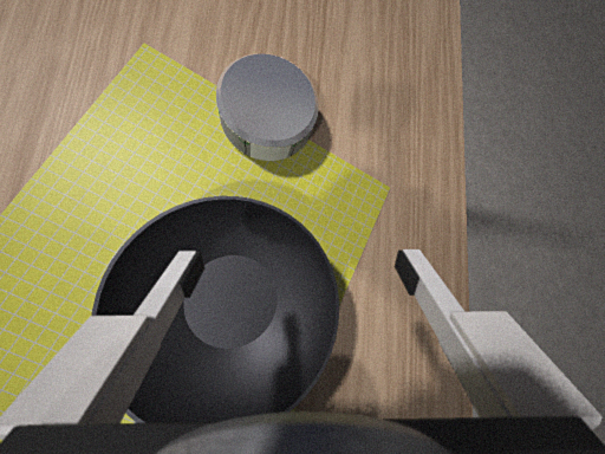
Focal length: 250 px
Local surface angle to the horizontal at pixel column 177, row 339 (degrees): 34
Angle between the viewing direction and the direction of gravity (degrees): 15
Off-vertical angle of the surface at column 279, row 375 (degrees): 41
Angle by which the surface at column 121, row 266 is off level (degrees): 75
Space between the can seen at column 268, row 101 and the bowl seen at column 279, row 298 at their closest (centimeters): 5.1
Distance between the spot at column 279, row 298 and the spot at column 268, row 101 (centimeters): 16.3
